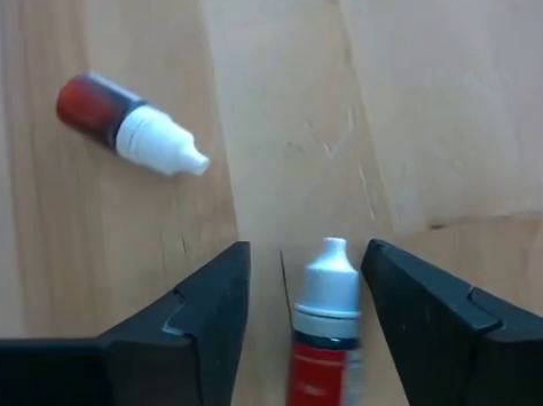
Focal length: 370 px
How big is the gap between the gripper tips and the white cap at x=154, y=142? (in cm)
5.7 cm
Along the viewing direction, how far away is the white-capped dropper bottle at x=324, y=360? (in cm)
8.0 cm
